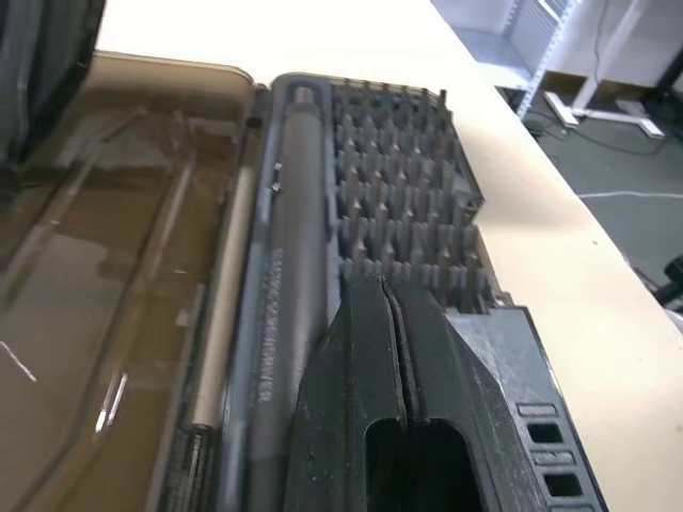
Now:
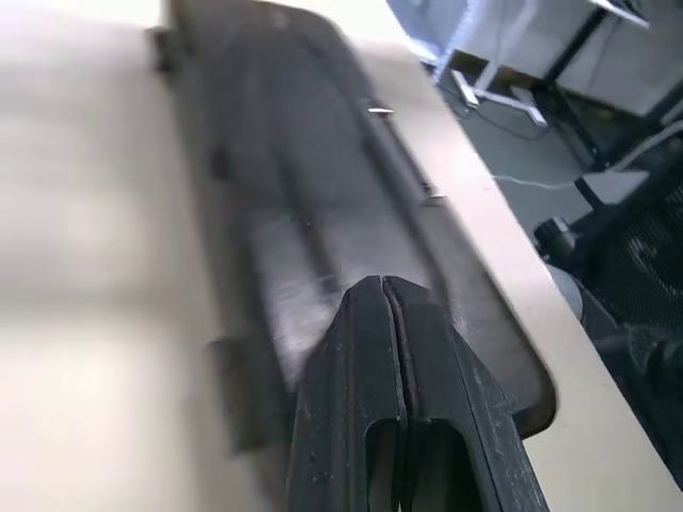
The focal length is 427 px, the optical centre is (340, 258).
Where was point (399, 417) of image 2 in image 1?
on the gripper
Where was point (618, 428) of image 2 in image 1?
out of view
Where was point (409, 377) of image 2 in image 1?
on the gripper
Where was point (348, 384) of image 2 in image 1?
on the gripper
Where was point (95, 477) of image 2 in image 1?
out of view
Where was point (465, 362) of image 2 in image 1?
on the gripper
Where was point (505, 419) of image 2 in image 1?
on the gripper
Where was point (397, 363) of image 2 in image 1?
on the gripper
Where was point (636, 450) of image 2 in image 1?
out of view
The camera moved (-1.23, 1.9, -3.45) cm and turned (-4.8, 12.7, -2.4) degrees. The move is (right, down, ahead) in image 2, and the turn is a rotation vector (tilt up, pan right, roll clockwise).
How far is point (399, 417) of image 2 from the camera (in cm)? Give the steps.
Match in image 1: it moves with the camera, so can't triangulate
Depth: about 5.7 cm
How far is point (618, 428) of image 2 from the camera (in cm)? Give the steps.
Match in image 1: out of view, so can't triangulate
Depth: about 15.5 cm
